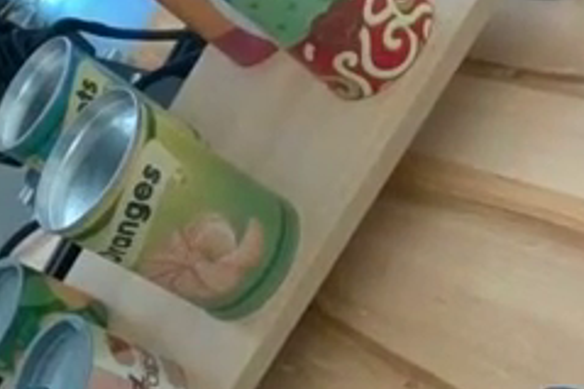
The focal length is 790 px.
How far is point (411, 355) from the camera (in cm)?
35.2
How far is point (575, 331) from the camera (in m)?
0.301
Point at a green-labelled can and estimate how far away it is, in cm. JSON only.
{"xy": [20, 299], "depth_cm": 41.6}
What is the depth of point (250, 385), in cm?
36.4
